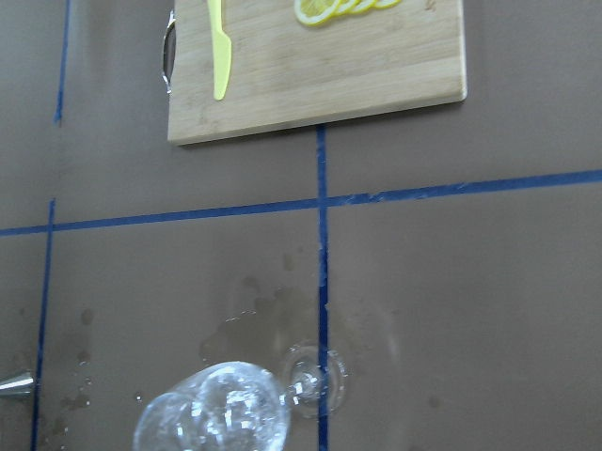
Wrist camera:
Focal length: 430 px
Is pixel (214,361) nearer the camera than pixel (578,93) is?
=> no
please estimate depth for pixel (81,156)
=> 593 millimetres
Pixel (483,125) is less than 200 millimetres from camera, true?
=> no
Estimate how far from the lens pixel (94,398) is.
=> 529 millimetres
